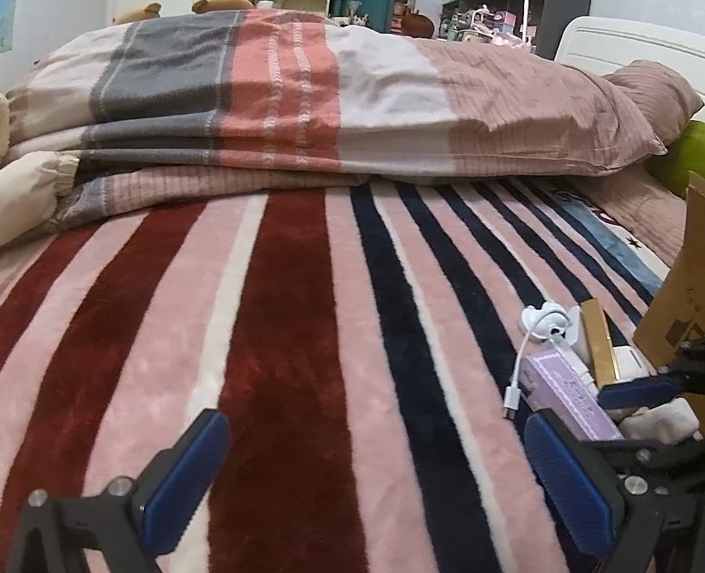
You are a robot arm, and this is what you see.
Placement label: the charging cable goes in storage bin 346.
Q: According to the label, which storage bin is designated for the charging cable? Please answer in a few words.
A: Storage bin 346
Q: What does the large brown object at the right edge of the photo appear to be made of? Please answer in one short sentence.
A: It appears to be made of cardboard or stiff brown paper.
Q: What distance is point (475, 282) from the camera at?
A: 31.5 cm.
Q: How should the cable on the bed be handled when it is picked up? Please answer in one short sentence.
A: It should be gripped gently and lifted slowly so that it does not snag on the items beside it.
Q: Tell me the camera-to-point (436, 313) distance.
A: 27.3 cm.
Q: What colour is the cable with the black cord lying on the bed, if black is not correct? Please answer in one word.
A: White
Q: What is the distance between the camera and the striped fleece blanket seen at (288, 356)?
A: 22.4 cm.
